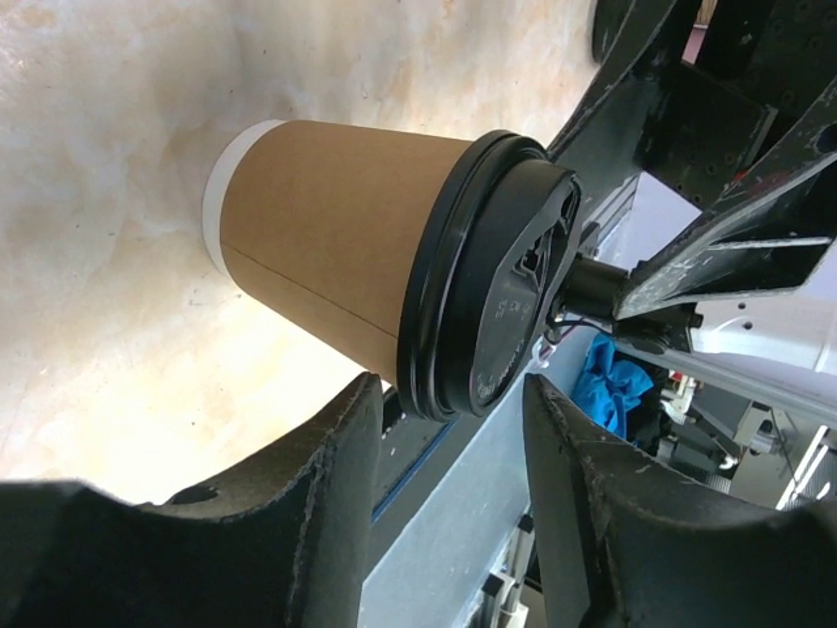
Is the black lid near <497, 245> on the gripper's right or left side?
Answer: Right!
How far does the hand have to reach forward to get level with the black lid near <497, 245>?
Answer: Roughly 1.9 centimetres ahead of the tips.
